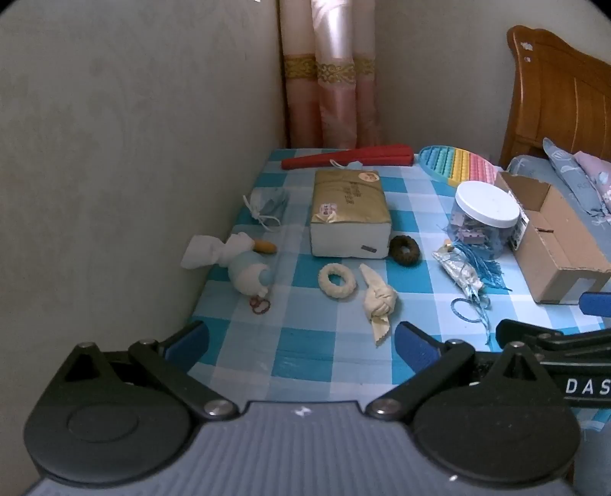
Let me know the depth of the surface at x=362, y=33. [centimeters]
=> 52.2
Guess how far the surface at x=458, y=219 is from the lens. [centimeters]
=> 33.4
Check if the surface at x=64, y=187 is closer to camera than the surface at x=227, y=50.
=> Yes
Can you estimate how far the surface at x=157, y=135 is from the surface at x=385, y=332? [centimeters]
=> 27.9
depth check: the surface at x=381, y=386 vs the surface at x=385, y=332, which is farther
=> surface at x=385, y=332
